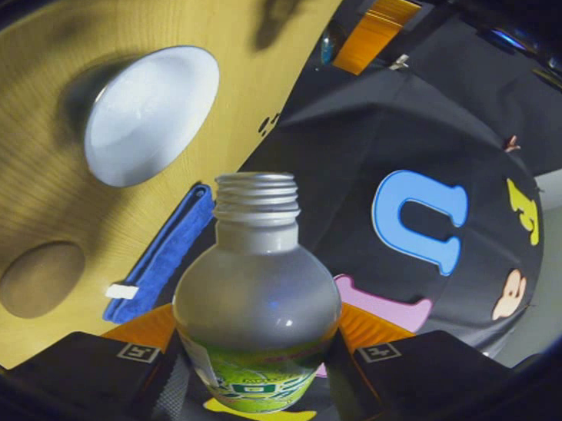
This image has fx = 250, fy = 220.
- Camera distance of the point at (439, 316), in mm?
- Roughly 523 mm from the viewpoint.
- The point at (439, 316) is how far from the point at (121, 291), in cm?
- The distance is about 74.7 cm.
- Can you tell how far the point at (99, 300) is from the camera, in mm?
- Somewhere near 222 mm.
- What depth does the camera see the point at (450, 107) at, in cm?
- About 47.9 cm from the camera.
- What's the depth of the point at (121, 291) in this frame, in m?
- About 0.270 m from the camera.
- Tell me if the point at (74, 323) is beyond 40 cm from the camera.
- No.
